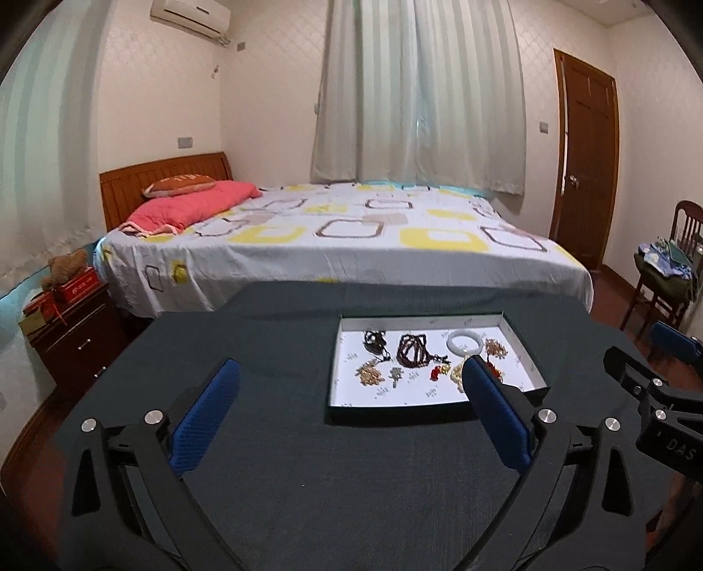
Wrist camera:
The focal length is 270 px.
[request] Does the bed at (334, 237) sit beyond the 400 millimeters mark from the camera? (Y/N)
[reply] Y
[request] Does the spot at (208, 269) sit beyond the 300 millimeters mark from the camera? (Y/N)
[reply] Y
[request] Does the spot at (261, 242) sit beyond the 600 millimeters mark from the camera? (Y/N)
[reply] Y
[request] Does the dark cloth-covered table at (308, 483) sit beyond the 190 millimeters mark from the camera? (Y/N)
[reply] Y
